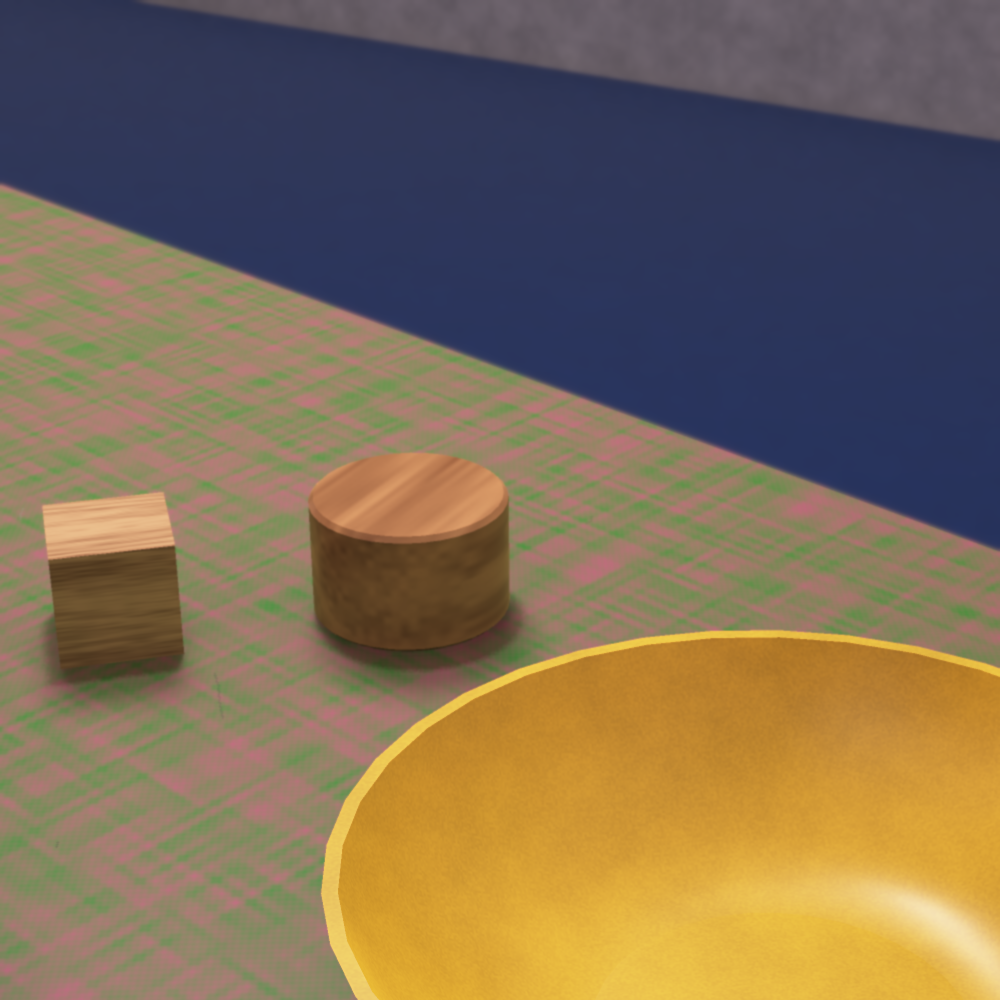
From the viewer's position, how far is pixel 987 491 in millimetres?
2581

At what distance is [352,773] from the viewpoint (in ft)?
1.67

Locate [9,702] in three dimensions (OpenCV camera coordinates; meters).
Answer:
(-0.120, 0.050, 0.540)

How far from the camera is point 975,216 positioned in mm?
3463

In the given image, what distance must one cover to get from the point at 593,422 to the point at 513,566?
0.324 feet

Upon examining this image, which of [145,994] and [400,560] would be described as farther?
[400,560]

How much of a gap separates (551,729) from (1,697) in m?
0.15

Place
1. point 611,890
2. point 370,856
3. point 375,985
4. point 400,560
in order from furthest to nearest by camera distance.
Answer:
point 400,560 → point 611,890 → point 370,856 → point 375,985

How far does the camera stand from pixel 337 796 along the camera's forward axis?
19.76 inches

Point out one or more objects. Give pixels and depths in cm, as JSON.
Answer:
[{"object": "cylinder", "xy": [410, 551], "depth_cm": 54.6}]

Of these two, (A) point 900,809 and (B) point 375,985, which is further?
(A) point 900,809

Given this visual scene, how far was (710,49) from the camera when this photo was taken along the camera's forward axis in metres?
4.07

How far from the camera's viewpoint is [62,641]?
0.55 meters

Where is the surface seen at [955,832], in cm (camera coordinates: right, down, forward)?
(9.5, 6.9, 45.9)

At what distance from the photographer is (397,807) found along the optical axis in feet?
1.42

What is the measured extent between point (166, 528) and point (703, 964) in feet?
0.62

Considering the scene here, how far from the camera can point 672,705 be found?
1.564ft

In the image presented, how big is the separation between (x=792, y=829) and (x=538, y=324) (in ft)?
8.60
